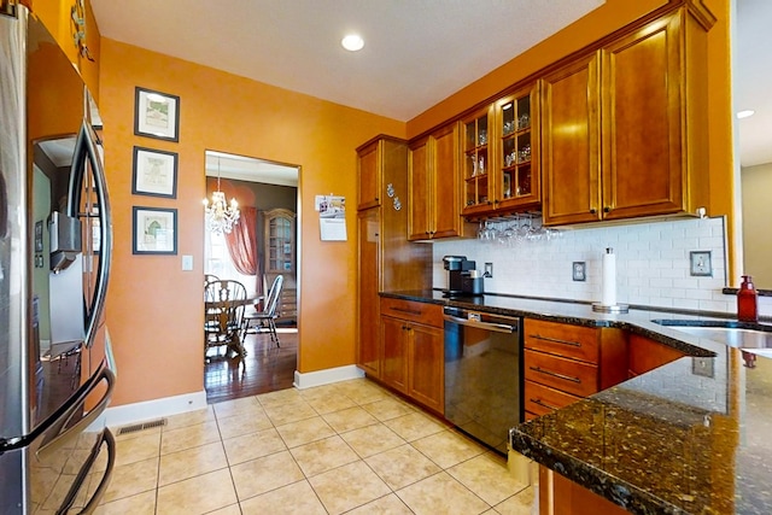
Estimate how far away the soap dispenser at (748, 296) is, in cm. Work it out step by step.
Opposite edges: (747, 275), (747, 323)
Actual size ≈ 22.1 cm
Size in the image = 323 − 275 = 48 px
Focal length ≈ 360 px
Distance from the camera = focal length × actual size / size in the image = 360 × 22.1 / 48 = 165.8 cm
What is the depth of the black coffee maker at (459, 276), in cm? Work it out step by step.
Opposite edges: (457, 255), (457, 294)
Actual size ≈ 32.9 cm
Size in the image = 294 − 255 = 39 px
Distance from the camera = focal length × actual size / size in the image = 360 × 32.9 / 39 = 303.7 cm
